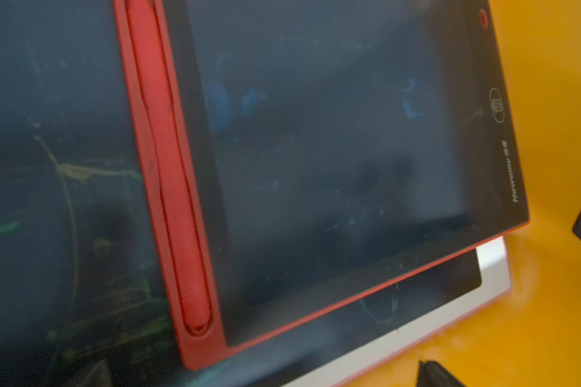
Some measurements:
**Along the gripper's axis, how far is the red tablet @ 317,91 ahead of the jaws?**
approx. 0.076 m

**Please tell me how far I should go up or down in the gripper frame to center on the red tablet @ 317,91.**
up: 0.063 m

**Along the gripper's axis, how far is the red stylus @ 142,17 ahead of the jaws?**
approx. 0.056 m

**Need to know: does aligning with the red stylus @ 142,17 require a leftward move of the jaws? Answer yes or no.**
yes

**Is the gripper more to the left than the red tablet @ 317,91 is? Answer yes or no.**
yes

